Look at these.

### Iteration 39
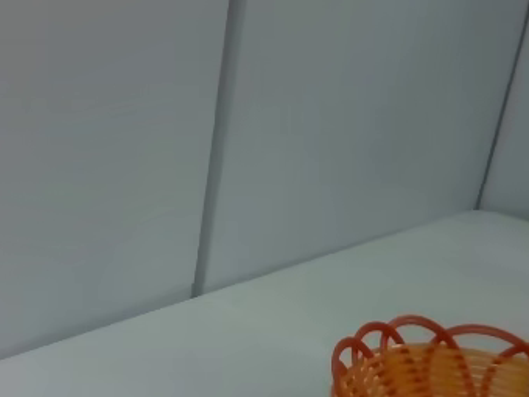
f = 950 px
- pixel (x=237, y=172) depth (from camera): 592 millimeters
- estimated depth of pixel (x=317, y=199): 684 millimeters

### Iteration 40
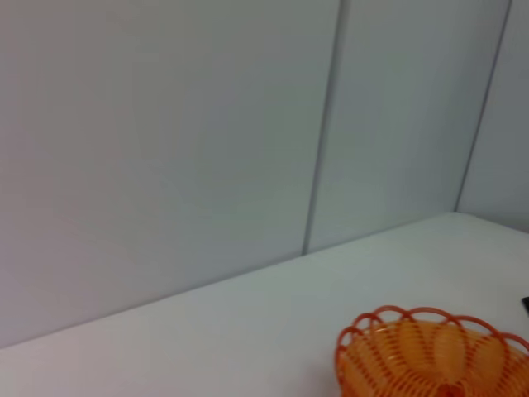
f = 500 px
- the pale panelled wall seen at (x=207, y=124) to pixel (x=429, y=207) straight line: 502 millimeters
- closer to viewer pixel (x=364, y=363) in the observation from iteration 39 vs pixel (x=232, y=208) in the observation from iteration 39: pixel (x=364, y=363) in the observation from iteration 39
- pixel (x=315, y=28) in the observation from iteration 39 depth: 612 millimeters
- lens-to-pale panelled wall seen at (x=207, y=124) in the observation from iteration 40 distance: 438 millimeters
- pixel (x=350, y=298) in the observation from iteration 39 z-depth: 641 millimeters
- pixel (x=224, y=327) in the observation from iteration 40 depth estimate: 429 millimeters
